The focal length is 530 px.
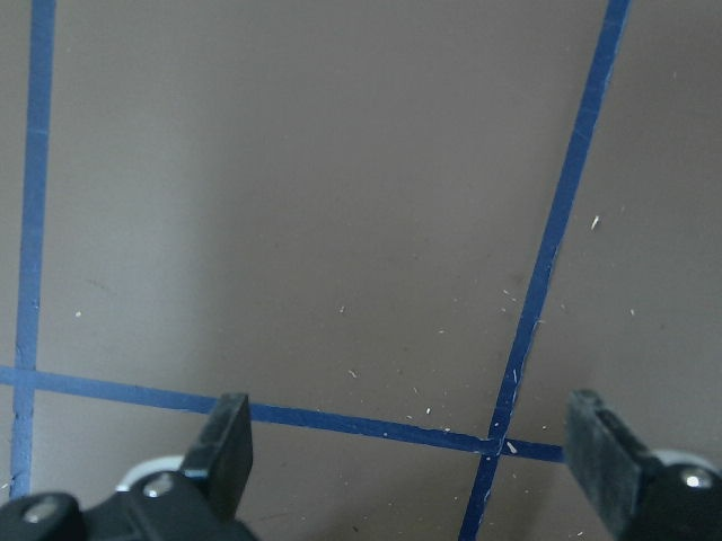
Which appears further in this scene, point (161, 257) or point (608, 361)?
point (608, 361)

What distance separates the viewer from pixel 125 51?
22.6 cm

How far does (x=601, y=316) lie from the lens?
26.4 centimetres

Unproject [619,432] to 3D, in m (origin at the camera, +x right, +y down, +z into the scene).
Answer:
(0.055, 0.036, 0.116)

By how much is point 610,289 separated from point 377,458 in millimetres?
147

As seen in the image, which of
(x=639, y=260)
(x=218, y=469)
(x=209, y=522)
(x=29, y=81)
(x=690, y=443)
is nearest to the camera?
(x=209, y=522)

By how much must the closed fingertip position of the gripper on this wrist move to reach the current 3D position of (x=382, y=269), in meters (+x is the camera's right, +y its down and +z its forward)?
(-0.005, -0.038, 0.094)

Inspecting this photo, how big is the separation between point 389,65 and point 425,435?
18.3cm

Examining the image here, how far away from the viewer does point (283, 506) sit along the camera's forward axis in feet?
0.922

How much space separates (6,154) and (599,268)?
0.280 meters

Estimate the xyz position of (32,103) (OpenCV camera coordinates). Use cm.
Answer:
(-14.7, -7.2, 22.9)

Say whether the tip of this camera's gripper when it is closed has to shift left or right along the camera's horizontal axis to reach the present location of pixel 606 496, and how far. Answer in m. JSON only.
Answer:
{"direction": "right", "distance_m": 0.041}

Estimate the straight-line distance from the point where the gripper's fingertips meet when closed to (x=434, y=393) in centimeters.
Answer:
11.5

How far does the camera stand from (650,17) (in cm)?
23.2

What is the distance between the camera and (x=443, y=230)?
0.821 ft

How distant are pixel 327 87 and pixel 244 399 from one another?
14.9cm

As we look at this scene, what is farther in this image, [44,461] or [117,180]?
[44,461]

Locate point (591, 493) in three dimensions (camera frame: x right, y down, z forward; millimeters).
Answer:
(52, 53, 125)

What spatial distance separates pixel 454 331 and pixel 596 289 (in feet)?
0.240

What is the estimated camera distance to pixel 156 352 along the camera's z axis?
258 mm

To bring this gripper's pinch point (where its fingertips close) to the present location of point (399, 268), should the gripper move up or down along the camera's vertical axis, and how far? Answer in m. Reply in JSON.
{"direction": "up", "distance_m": 0.039}

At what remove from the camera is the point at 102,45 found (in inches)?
8.86

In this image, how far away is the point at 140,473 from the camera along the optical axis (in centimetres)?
27.0

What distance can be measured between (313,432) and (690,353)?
0.199 m

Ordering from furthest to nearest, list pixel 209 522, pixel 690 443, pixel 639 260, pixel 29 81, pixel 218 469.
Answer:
pixel 690 443 > pixel 639 260 > pixel 29 81 > pixel 218 469 > pixel 209 522

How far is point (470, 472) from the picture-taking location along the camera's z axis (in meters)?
0.282

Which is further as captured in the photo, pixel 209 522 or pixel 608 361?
pixel 608 361
